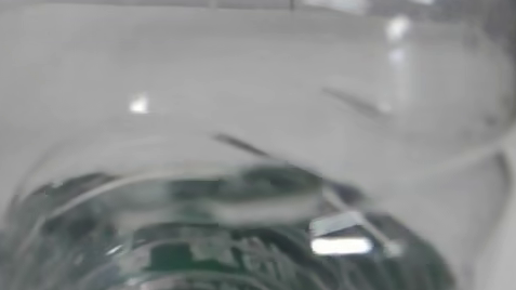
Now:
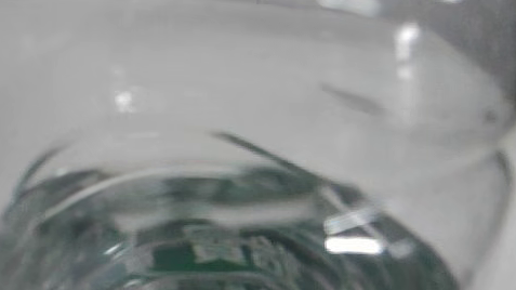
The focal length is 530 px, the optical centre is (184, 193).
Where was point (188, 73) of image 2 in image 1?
[227, 93]
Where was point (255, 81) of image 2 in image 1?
[294, 96]
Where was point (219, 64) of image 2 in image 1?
[257, 81]
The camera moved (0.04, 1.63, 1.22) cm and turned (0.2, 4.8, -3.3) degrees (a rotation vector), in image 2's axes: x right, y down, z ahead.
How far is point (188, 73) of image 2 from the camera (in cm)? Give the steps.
Match in image 1: (227, 93)
Lens distortion: small
Without the rotation = (227, 93) rotated by (-0.2, -4.8, 3.3) degrees = (188, 97)
Disparity in y = 97 - 73 = 24 px
Pixels from centre = 97 - 193 = -96 px
Depth = (focal length * move down - pixels from centre * move ahead) / disparity = (530 * 1.63 - (-96) * 1.22) / 24 = (863.9 - (-117.12)) / 24 = 981.02 / 24 = 40.9 cm
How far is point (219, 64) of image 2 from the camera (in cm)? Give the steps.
Match in image 1: (257, 81)
Lens distortion: small
Without the rotation = (257, 81) rotated by (-0.2, -4.8, 3.3) degrees = (218, 87)
Disparity in y = 87 - 64 = 23 px
Pixels from centre = 87 - 193 = -106 px
Depth = (focal length * move down - pixels from centre * move ahead) / disparity = (530 * 1.63 - (-106) * 1.22) / 23 = (863.9 - (-129.32)) / 23 = 993.22 / 23 = 43.2 cm
